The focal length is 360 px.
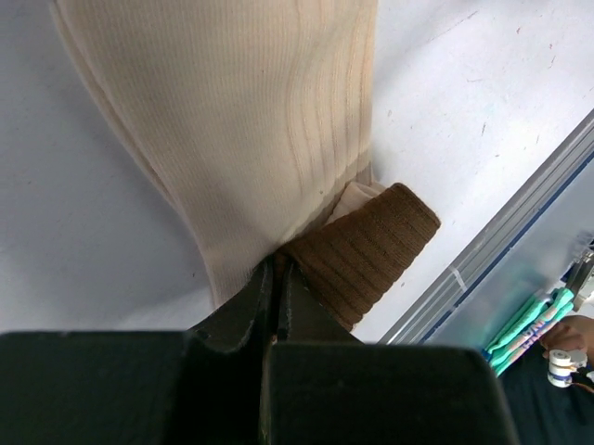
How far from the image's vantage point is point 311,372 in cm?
3.2

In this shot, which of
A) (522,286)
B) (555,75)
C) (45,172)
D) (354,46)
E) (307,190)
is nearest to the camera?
(45,172)

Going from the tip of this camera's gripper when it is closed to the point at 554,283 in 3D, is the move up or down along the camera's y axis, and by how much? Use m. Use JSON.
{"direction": "down", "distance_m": 0.098}

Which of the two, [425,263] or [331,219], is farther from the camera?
[425,263]

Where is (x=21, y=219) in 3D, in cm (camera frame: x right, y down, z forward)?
(-6.7, -0.1, 8.8)

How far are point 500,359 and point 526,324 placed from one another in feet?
0.233

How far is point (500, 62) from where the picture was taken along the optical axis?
177 millimetres

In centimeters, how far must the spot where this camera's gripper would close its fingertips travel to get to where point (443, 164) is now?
11.1

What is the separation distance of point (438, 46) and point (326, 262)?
9.7 centimetres

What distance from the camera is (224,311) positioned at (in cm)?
9.1

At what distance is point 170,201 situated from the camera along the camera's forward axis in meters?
0.108

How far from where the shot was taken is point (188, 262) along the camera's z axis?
128 mm

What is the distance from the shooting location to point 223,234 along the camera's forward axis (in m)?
0.124

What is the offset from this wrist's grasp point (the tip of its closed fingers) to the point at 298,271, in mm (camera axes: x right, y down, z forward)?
(7, -1, -19)

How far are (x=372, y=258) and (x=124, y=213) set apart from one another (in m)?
0.087

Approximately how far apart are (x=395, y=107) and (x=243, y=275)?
0.302 ft

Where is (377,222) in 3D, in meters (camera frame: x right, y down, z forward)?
(0.031, -0.001, 0.138)

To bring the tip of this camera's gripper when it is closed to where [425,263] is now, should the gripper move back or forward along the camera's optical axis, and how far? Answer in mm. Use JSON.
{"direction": "forward", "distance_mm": 111}

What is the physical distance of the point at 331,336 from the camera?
7.6 centimetres

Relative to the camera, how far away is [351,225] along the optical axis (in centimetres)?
13.9

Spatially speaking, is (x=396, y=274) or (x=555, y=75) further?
(x=555, y=75)

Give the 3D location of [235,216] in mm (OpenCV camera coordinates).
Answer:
(-20, -3, 122)

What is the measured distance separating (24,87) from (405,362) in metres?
0.089

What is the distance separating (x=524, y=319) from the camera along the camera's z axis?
1.907 feet

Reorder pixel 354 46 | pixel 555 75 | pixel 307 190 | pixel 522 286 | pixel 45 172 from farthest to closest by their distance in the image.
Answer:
pixel 522 286 → pixel 555 75 → pixel 307 190 → pixel 354 46 → pixel 45 172

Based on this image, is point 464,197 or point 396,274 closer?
point 396,274

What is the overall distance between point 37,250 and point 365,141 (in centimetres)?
11.4
